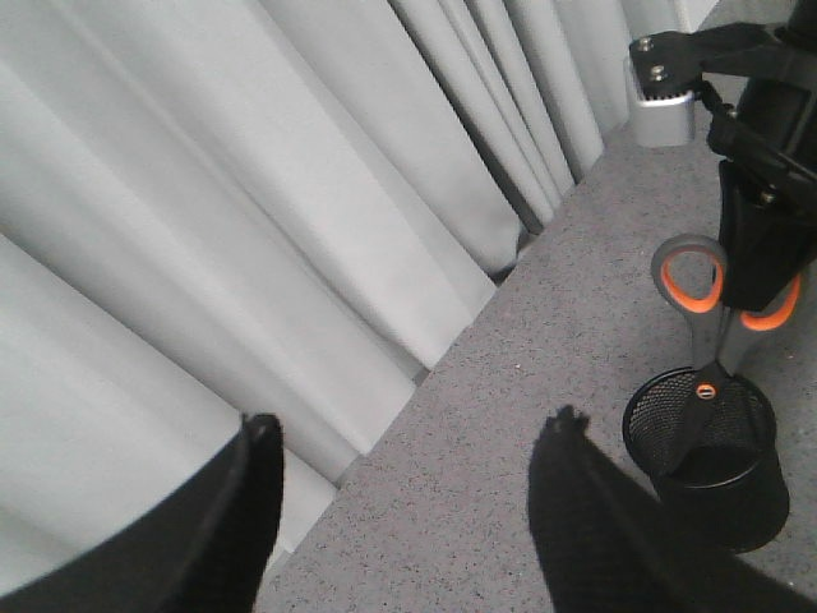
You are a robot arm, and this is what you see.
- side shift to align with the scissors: 7.2 inches right
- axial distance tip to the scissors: 8.9 inches
